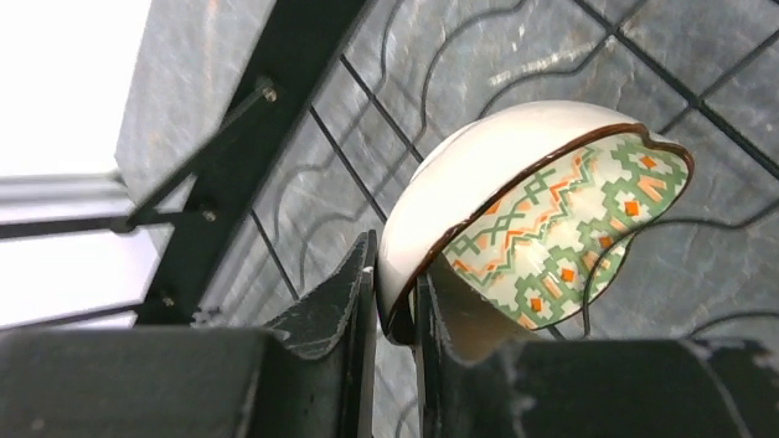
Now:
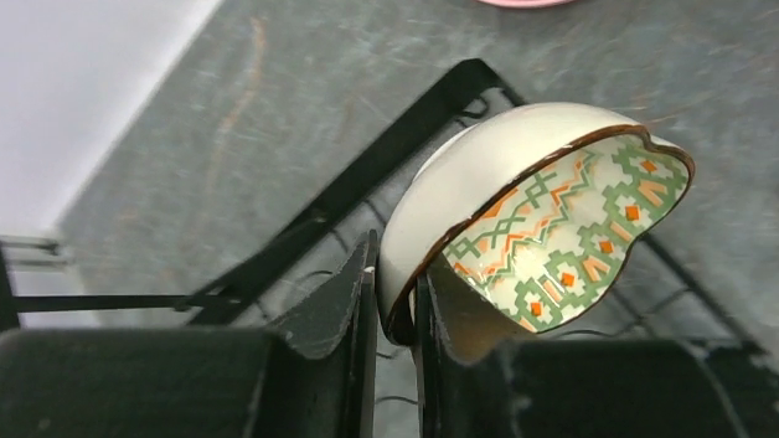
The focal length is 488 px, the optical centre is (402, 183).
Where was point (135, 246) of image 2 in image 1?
[164, 166]
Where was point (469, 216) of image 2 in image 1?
moved
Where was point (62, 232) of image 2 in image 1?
[117, 162]
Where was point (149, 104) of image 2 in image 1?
[151, 7]
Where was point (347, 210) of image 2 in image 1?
[320, 76]
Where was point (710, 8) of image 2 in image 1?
out of view
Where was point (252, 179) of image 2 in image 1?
[242, 66]
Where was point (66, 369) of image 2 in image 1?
on the gripper
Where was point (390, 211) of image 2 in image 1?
[383, 70]
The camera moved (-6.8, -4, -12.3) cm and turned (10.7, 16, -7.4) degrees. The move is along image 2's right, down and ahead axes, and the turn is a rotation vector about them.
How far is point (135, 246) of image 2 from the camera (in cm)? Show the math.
Same point in image 1: (164, 166)
Lens distortion: small
With the camera's turn undone = (164, 166) rotated by (-10.7, -16, 7.4) degrees = (-40, 217)
Disparity in x = -40 - 135 = -175 px
Pixels from centre = -40 - 402 = -442 px
Depth = (focal length · move right - pixels from centre · move ahead) / disparity = (488 · (-6.8) - (-442) · (-12.3)) / (-175) = (-3318.4 - 5436.6) / (-175) = -8755 / (-175) = 50.0 cm
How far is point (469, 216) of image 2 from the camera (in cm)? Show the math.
Same point in image 1: it moved, so can't triangulate
Depth ≈ 10.6 cm
